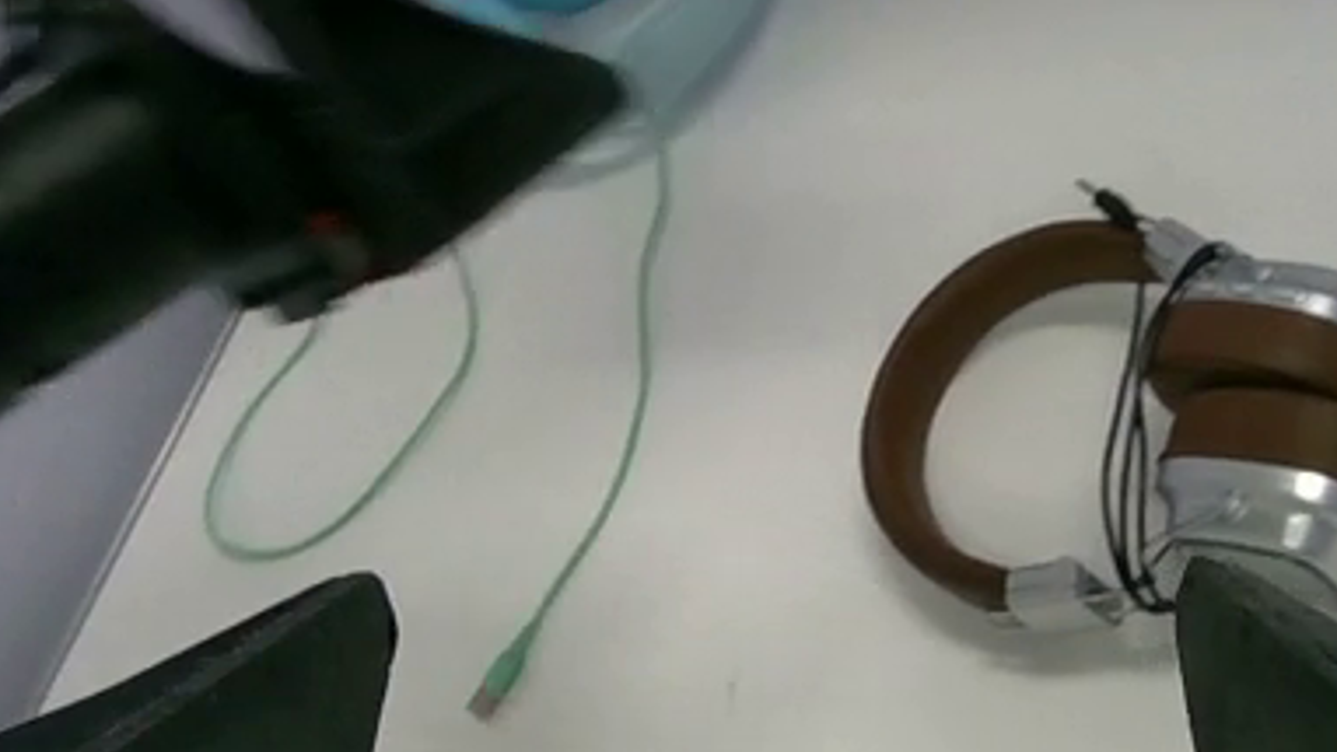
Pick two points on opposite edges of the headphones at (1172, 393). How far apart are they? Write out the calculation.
Actual span ≈ 13.1 cm
Opposite edges: (1096, 623), (1223, 242)
Apparent span = sqrt((1223 - 1096)^2 + (623 - 242)^2) = 402 px
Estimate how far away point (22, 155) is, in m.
0.29
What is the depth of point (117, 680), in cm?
69.9
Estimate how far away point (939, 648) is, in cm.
48.6
